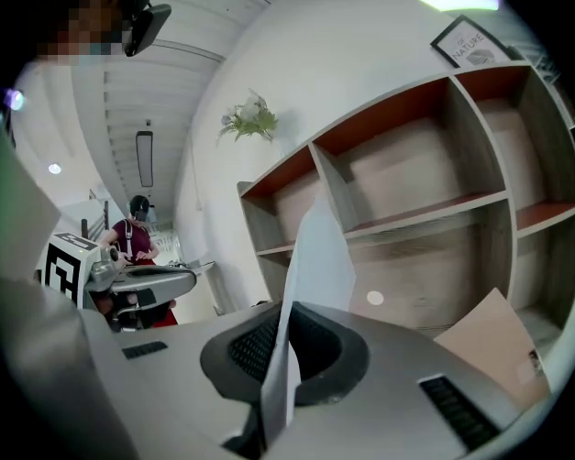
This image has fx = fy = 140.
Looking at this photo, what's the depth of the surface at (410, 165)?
The distance between the lens and the surface at (410, 165) is 249 millimeters.

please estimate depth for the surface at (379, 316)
The distance from the camera to the surface at (379, 316) comes out to 344 millimeters.

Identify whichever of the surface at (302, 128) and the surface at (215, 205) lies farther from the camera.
Depth comparison of the surface at (302, 128) and the surface at (215, 205): the farther is the surface at (215, 205).

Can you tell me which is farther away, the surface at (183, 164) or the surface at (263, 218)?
Between the surface at (183, 164) and the surface at (263, 218), the object deeper in the scene is the surface at (183, 164).

